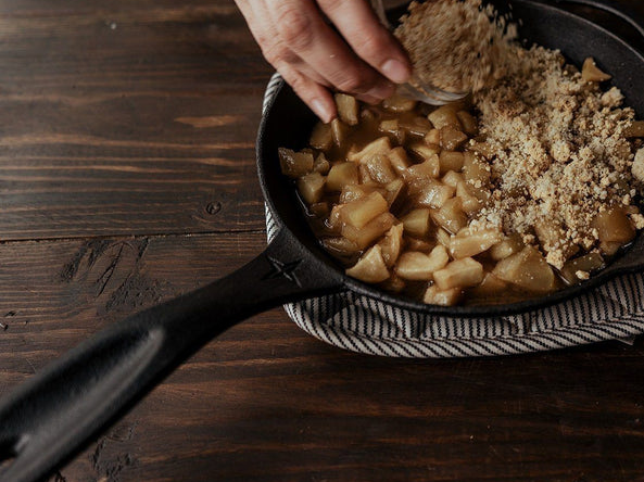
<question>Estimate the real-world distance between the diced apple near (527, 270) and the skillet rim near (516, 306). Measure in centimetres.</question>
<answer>Around 4.4 cm.</answer>
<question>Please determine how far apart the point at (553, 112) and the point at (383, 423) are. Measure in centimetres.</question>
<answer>It comes to 21.6 cm.</answer>
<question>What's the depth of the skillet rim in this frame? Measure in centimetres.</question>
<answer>51.0 cm or so.</answer>
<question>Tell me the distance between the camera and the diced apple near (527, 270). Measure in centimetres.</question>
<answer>The camera is 54.9 cm from the diced apple near (527, 270).</answer>
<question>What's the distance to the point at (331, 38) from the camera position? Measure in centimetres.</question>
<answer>Somewhere near 52.3 cm.</answer>
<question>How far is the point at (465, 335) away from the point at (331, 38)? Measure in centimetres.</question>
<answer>I'd say 17.6 cm.</answer>
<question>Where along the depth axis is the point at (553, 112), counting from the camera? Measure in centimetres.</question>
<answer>It's roughly 61.5 cm from the lens.</answer>
